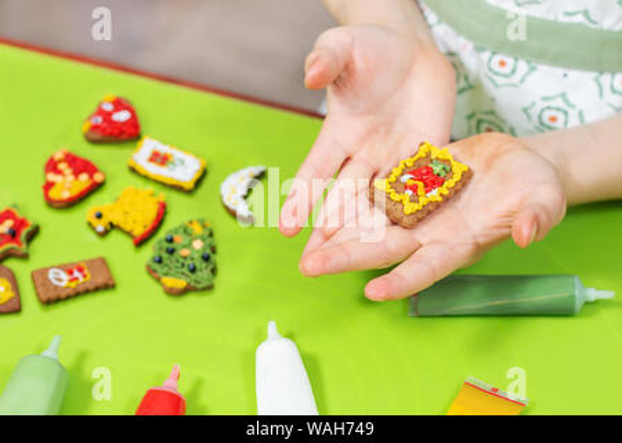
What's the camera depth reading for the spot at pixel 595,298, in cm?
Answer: Somewhere near 60.5 cm.
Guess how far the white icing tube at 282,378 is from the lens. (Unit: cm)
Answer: Around 55.2 cm.
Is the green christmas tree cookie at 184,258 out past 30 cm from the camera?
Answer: Yes.
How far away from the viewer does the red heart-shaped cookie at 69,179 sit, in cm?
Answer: About 63.6 cm from the camera.
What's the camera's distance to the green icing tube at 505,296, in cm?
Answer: I'd estimate 60.5 cm.
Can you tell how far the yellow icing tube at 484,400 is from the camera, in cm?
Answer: Close to 56.3 cm.
